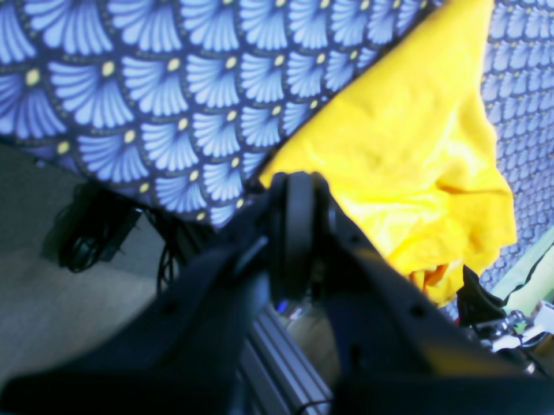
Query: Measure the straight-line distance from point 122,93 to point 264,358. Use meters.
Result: 0.281 metres
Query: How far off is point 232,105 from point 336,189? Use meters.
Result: 0.087 metres
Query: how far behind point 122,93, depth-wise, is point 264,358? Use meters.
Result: 0.182 metres
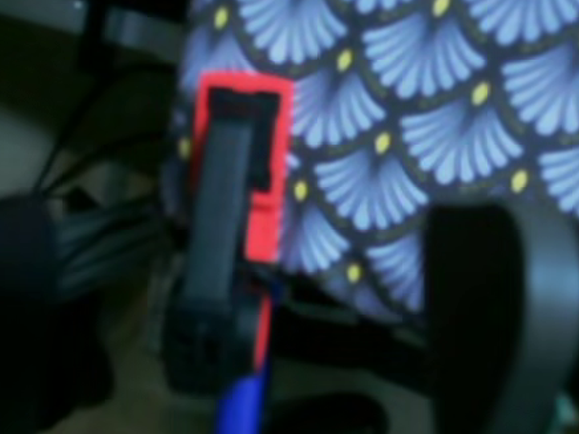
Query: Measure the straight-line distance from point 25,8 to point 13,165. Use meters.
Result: 0.493 metres
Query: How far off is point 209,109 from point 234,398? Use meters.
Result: 0.134 metres
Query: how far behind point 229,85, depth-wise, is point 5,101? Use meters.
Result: 0.924 metres
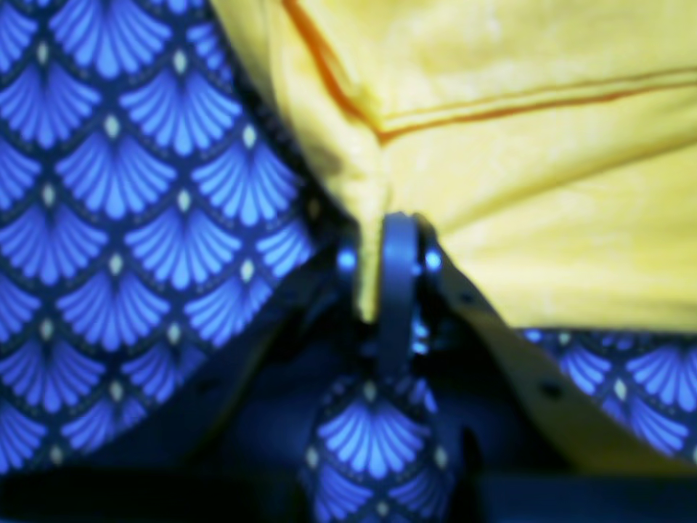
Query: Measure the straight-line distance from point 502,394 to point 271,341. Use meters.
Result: 0.042 metres
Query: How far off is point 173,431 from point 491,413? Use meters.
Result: 0.051 metres
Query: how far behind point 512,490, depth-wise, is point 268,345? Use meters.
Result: 0.036 metres
